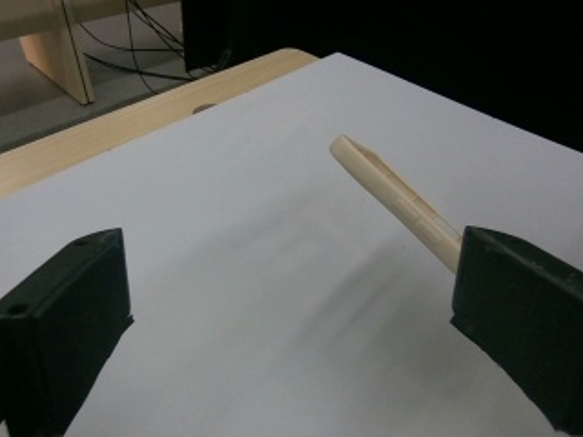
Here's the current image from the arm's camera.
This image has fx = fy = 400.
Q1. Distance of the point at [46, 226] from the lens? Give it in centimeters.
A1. 31.6

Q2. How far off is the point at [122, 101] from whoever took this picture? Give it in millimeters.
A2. 1660

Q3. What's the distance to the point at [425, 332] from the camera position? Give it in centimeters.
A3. 29.2

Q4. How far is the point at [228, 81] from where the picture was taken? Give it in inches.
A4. 22.3

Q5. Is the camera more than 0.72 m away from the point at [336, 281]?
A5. Nope

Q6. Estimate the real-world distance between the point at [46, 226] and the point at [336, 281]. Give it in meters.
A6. 0.244

